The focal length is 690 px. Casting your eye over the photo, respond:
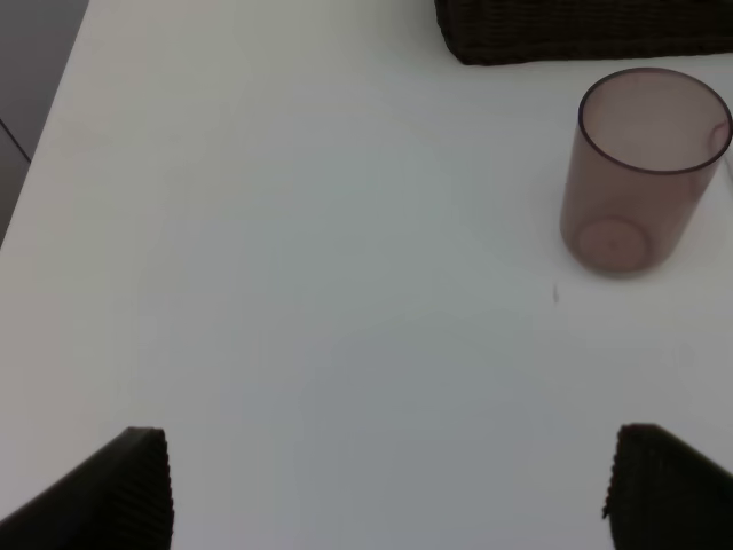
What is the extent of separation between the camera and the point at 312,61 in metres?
0.51

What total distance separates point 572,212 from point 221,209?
21.2cm

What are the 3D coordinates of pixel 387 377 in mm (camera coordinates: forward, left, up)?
(370, -11, -56)

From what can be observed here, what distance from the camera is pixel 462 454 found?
0.34 meters

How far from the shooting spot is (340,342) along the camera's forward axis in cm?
38.4

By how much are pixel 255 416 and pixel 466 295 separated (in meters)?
0.13

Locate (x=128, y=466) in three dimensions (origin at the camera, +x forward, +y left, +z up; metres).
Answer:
(0.098, 0.033, -0.027)

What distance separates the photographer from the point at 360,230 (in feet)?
1.39

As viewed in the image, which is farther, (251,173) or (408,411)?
(251,173)

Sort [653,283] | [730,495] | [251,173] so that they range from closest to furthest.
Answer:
[730,495]
[653,283]
[251,173]

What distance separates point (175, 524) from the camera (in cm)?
33.6

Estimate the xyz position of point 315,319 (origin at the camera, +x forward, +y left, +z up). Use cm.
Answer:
(39.2, 2.9, -2.6)

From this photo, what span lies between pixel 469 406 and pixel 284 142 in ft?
0.71

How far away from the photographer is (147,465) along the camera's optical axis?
0.338ft

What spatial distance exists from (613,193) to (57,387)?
12.04 inches

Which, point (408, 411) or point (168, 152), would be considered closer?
point (408, 411)

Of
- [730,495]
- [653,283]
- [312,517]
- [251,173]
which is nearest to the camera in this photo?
[730,495]

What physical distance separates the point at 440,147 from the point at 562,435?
7.90 inches

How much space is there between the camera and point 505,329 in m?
0.38

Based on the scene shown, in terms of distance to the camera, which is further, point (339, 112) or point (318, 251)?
point (339, 112)

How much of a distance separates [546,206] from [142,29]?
338mm

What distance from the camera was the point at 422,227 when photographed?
421mm

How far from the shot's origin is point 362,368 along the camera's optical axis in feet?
1.23
